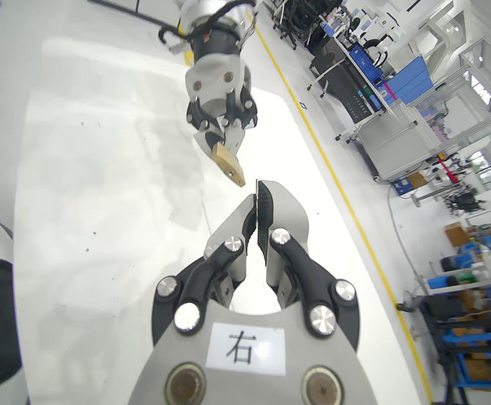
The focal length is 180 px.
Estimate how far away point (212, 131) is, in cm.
20.8
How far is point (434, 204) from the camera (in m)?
3.65
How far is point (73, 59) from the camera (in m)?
0.30
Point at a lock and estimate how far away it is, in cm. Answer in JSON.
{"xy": [229, 164], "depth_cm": 19.2}
